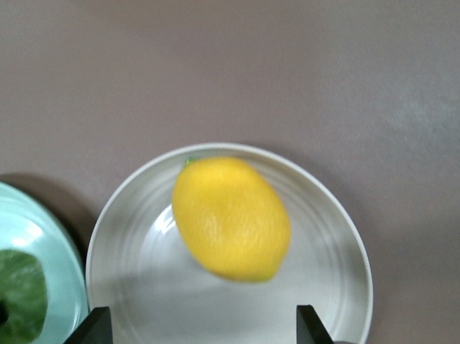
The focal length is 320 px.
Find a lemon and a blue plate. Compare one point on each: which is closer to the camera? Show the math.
Lemon: pixel (232, 218), depth ≈ 17.0 cm
Blue plate: pixel (4, 218), depth ≈ 25.4 cm
Comparison: 17.0 < 25.4
Closer: lemon
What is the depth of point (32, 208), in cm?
24.2
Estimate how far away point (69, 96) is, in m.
0.249
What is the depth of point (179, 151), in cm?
21.4
